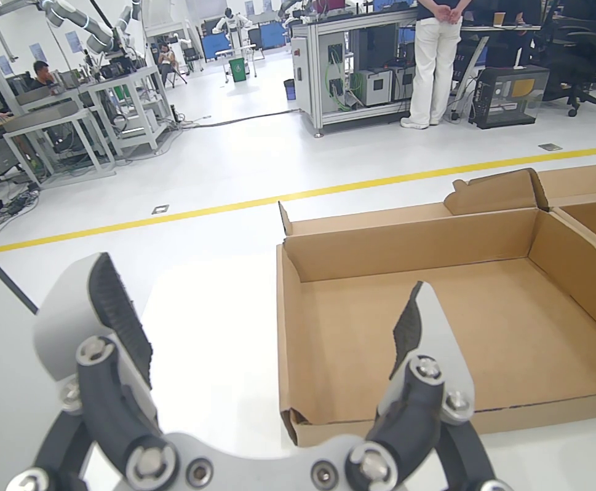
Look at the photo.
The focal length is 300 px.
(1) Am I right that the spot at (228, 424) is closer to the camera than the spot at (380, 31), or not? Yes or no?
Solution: Yes
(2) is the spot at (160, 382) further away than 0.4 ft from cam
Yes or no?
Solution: Yes
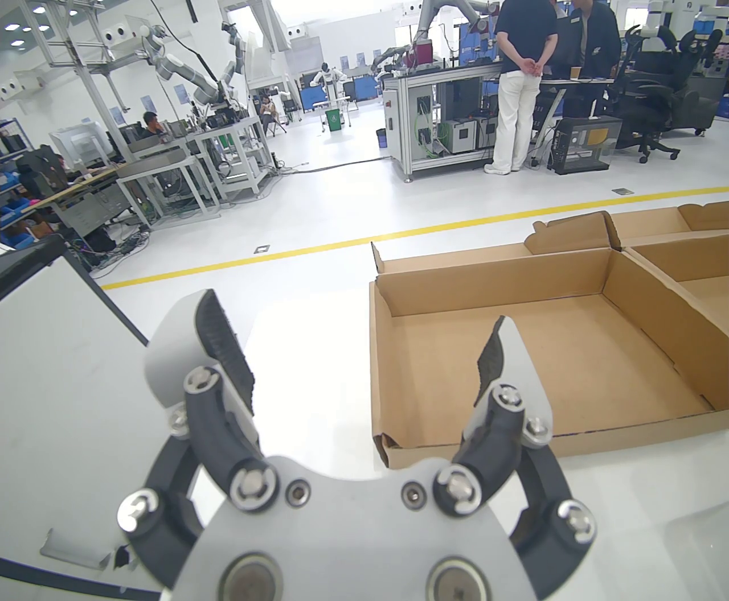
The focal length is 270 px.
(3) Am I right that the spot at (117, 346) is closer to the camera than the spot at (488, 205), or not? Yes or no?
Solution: Yes
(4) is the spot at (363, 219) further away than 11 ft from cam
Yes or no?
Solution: No
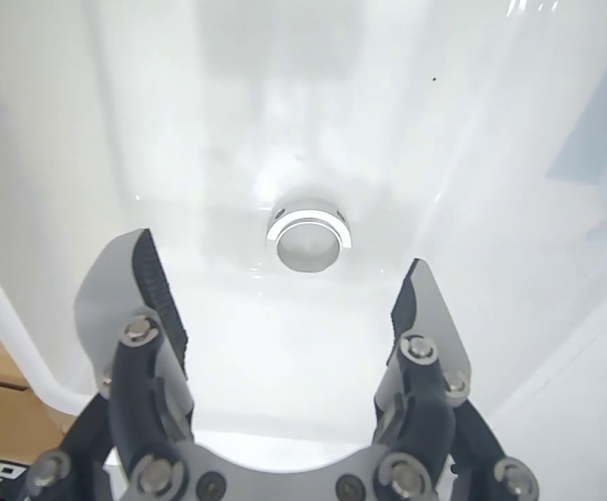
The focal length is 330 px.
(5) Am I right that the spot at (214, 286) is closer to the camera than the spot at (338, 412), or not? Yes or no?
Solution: Yes
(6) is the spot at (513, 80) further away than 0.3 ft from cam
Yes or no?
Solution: Yes
